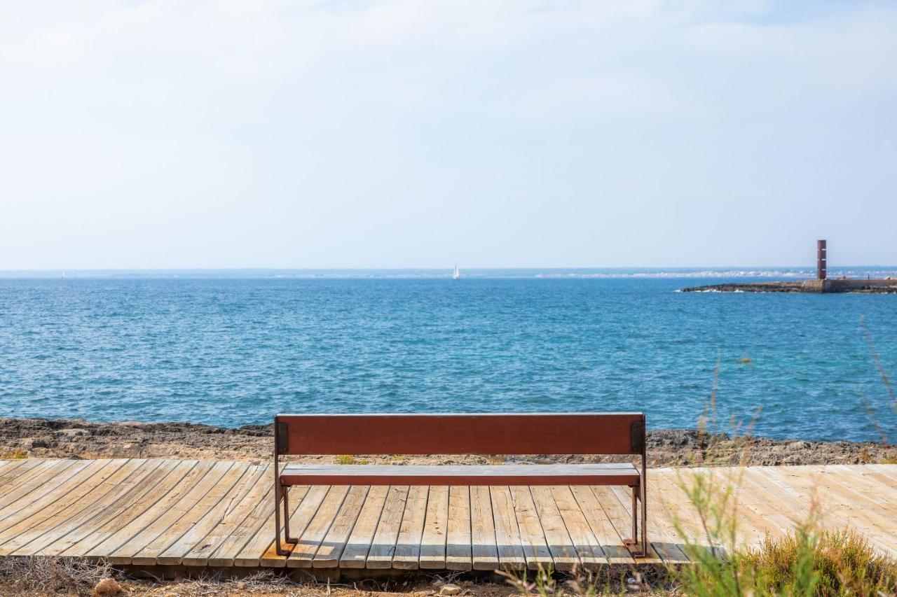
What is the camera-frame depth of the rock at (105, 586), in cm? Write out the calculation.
Opposite edges: (92, 589), (121, 589)
Real size parallel to the image plane ≈ 15.8 cm
Apparent size = 121 − 92 = 29 px
Focal length ≈ 710 px
Depth = focal length × real size ÷ apparent size = 710 × 15.8 ÷ 29 = 386.8 cm
